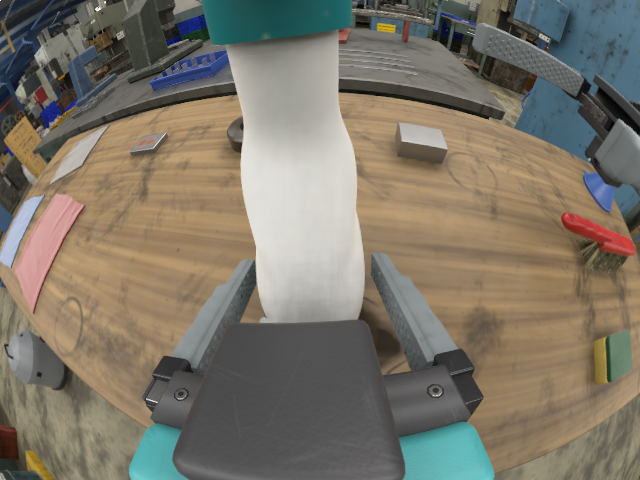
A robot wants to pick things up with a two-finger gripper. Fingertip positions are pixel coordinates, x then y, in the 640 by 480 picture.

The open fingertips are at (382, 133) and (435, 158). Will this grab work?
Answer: No

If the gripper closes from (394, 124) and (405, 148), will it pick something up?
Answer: No

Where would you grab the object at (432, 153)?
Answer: [[392, 132], [403, 158]]

